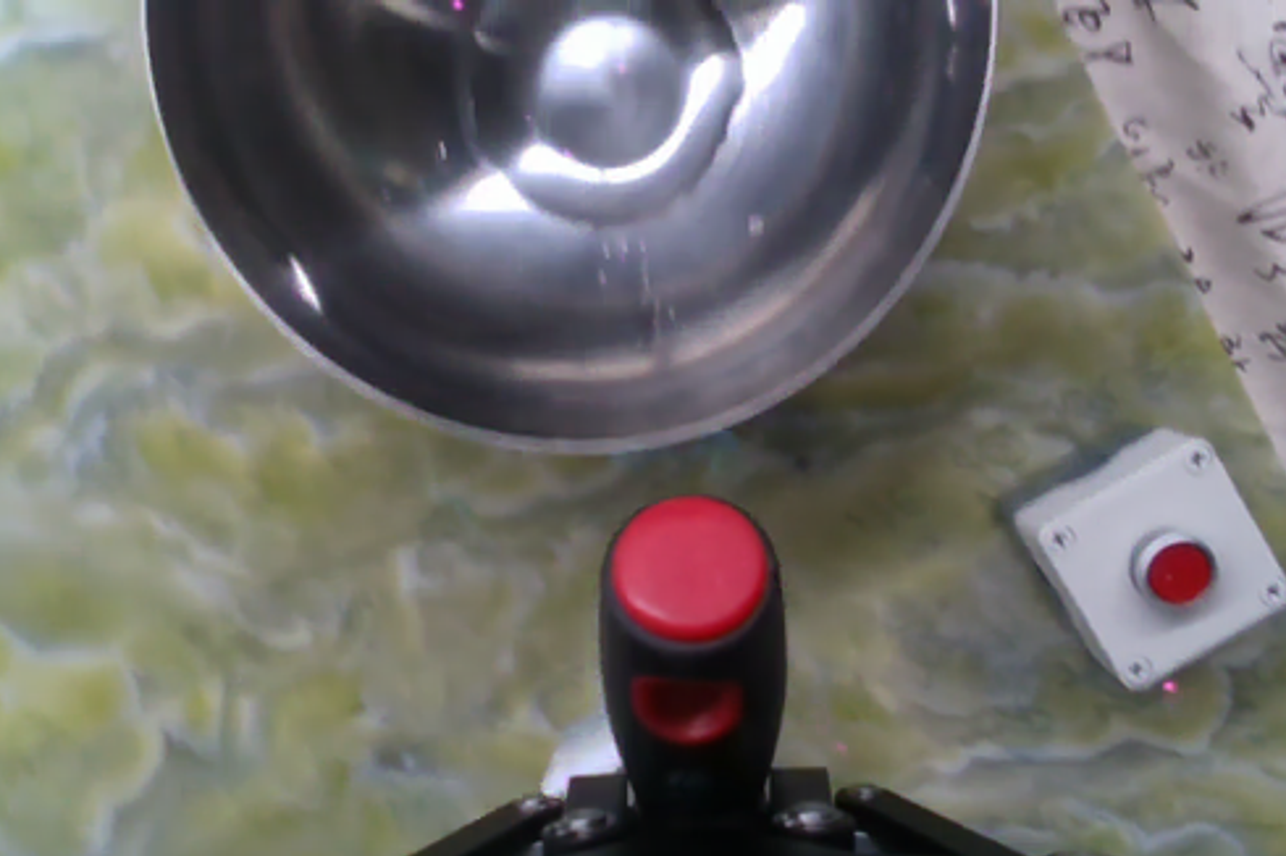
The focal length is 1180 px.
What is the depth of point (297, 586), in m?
0.544
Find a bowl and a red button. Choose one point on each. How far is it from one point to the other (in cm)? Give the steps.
Bowl: pixel (573, 211), depth ≈ 51.2 cm
Red button: pixel (1179, 565), depth ≈ 44.6 cm
Gap across the image ≈ 27.8 cm
Depth gap = 51.2 − 44.6 = 6.6 cm
Straight-line distance = √(gap across the image² + depth gap²) = √(27.8² + 6.6²) = 28.6 cm
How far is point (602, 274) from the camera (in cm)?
50.5
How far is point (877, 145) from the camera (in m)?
0.430
